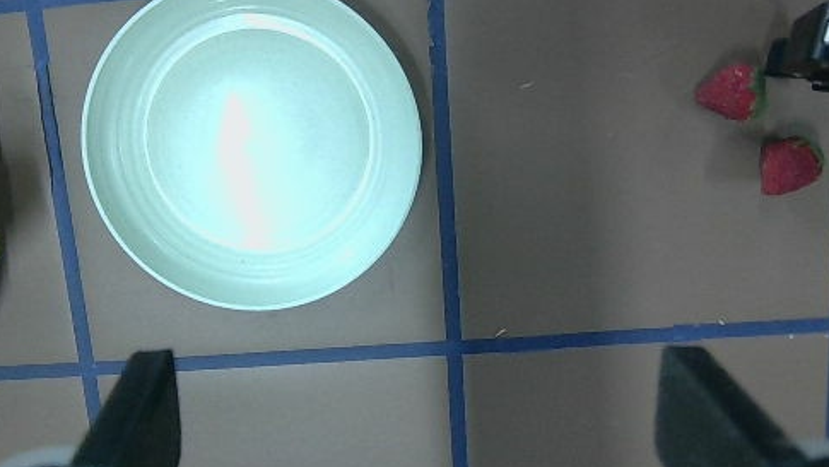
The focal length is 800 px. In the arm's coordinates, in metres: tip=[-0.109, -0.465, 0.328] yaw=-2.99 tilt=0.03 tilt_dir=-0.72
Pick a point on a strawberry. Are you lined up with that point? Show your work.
Strawberry: at (792, 161)
Where the gripper would land: (402, 141)
Offset right in the image ≈ 0.219 m
Offset up in the image ≈ -0.013 m
Image right, in the arm's axes = (cos(yaw), sin(yaw)) = (cos(-2.99), sin(-2.99)) = (-0.989, -0.151)
Image up, in the arm's axes = (-sin(yaw), cos(yaw)) = (0.151, -0.989)
Move = offset right * image right + offset up * image up = 0.219 * (-0.989, -0.151) + (-0.013) * (0.151, -0.989) = (-0.219, -0.020) m
Target = tip + move = (-0.109, -0.465) + (-0.219, -0.020) = (-0.328, -0.485) m
Length of the move = sqrt((-0.219)^2 + (-0.020)^2) = 0.220 m
Lined up (within 0.02 m)? 0.220 >= 0.02, so no
